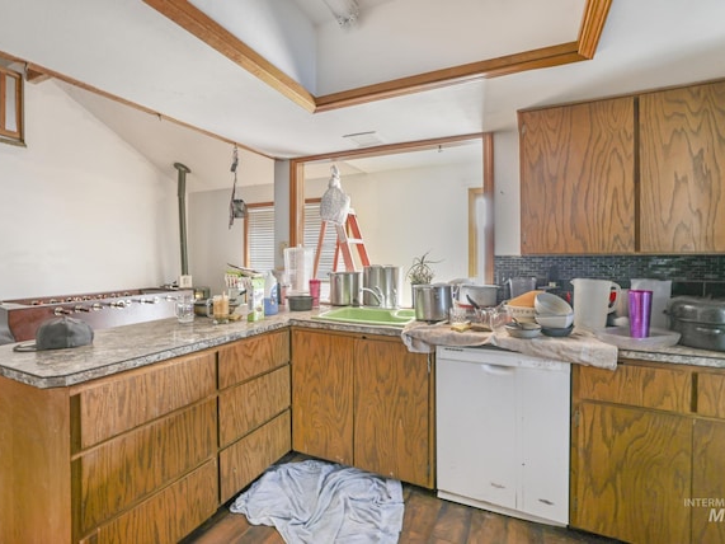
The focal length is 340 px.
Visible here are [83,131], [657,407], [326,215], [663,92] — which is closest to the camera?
[657,407]

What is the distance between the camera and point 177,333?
1672mm

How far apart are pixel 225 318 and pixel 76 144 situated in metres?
4.32

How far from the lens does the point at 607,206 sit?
169 cm

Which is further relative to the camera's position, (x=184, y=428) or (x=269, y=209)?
(x=269, y=209)

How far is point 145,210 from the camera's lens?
5.32 meters

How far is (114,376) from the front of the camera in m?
1.22

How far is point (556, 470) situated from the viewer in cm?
148

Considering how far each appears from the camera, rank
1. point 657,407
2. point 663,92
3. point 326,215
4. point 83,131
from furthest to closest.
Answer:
1. point 83,131
2. point 326,215
3. point 663,92
4. point 657,407

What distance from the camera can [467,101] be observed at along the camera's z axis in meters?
1.84

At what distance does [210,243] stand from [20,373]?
4.82 metres

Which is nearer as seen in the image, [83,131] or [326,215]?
[326,215]

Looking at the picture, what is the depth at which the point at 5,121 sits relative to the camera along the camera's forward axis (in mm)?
3761

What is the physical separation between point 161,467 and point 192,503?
27 cm

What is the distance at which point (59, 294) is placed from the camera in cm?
434

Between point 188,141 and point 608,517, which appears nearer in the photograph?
point 608,517

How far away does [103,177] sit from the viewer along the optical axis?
4.80 m

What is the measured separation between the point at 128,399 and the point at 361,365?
106 centimetres

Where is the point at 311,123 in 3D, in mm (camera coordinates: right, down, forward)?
(-322, -948, 2203)

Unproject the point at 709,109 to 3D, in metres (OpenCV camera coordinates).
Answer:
(1.56, -0.73, 1.50)

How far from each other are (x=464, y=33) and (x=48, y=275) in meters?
5.16

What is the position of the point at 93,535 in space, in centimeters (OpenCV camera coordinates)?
(-88, 86, 114)

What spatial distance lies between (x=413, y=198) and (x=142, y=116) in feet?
11.8
